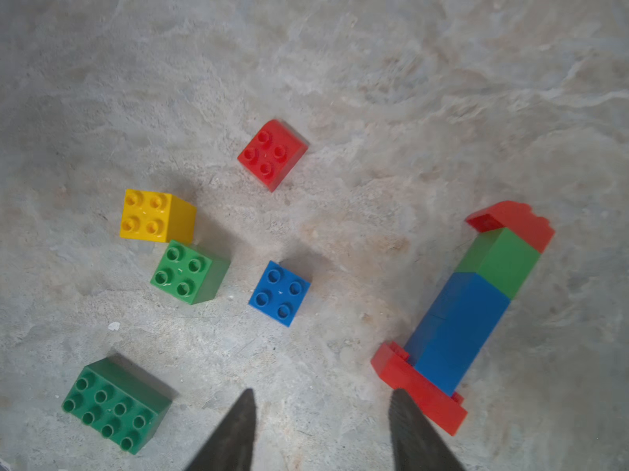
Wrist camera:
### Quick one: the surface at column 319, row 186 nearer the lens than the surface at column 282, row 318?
Nope

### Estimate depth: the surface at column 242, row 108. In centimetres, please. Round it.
24 centimetres

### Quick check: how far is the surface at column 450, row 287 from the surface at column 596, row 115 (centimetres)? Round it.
20 centimetres

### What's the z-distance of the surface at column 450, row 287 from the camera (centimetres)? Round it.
21 centimetres

